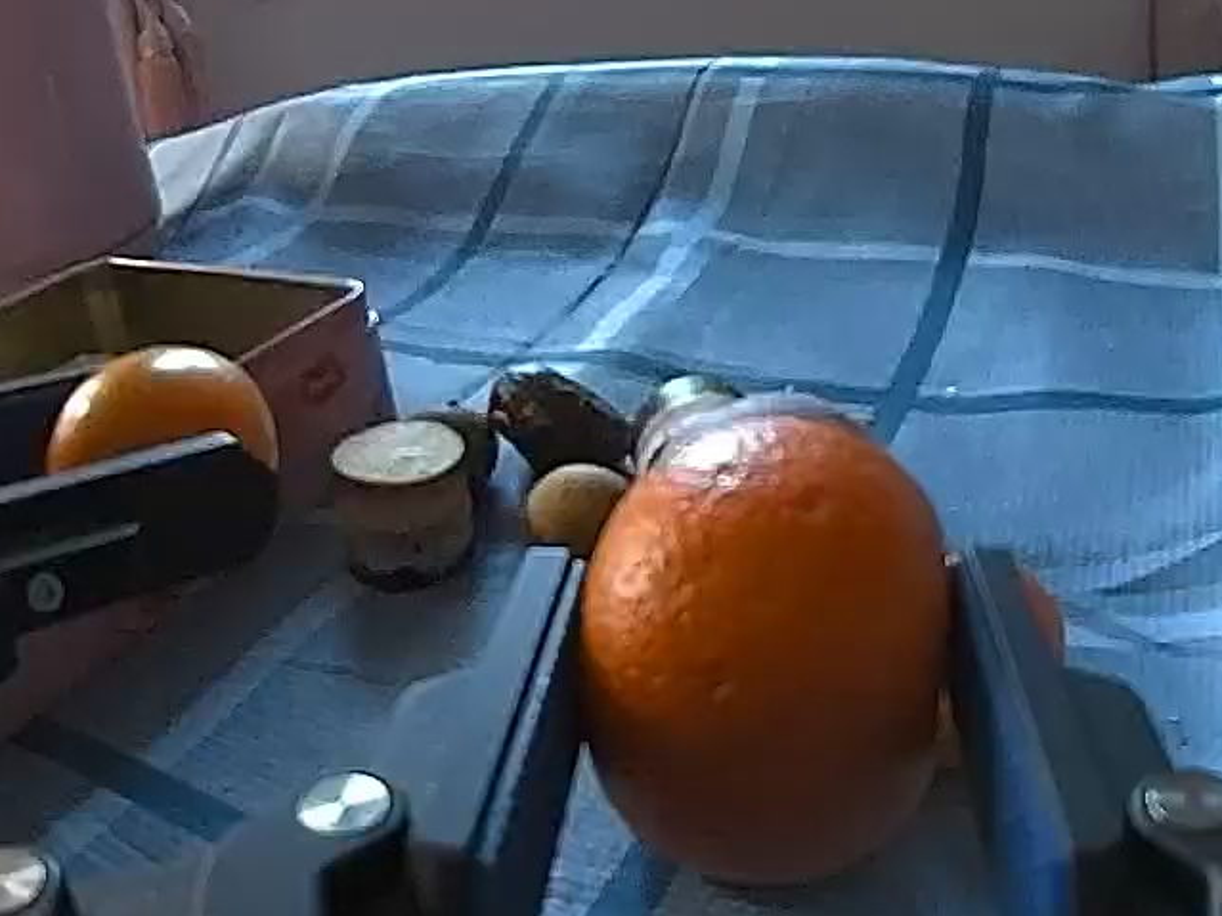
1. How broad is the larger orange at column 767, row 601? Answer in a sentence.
The width across the larger orange at column 767, row 601 works out to 3 centimeters.
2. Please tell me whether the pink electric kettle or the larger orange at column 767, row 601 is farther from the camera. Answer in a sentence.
Of the pink electric kettle and the larger orange at column 767, row 601, the more distant from the viewpoint is the pink electric kettle.
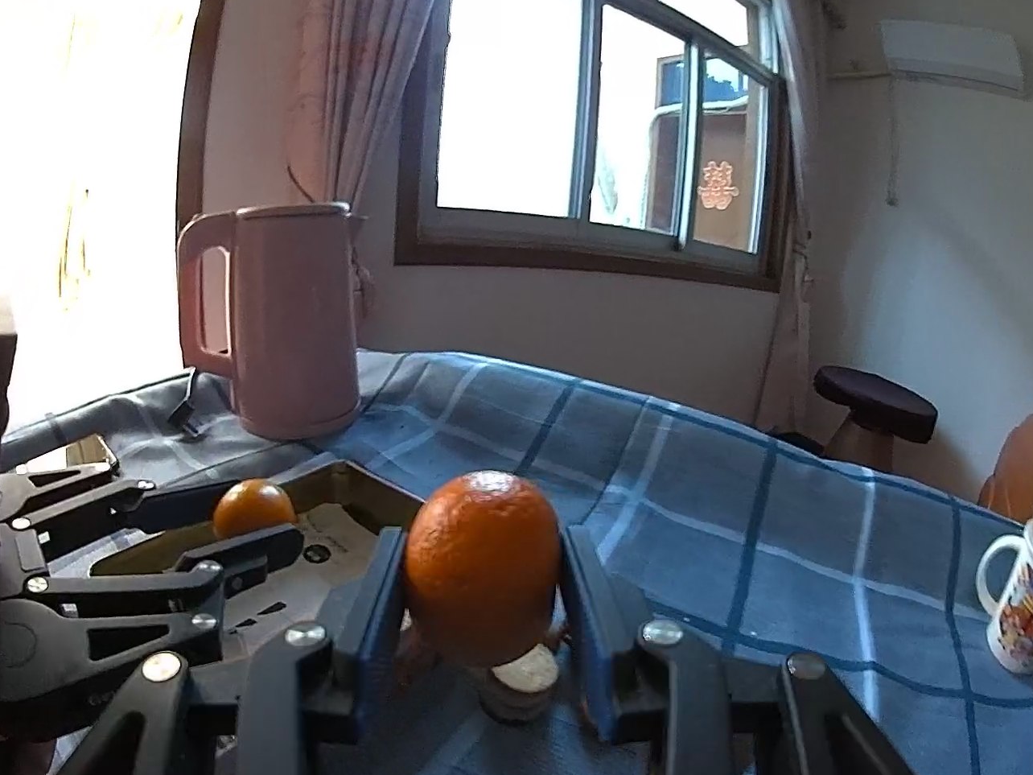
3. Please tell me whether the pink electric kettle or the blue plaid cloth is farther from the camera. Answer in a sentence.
Of the pink electric kettle and the blue plaid cloth, the more distant from the viewpoint is the pink electric kettle.
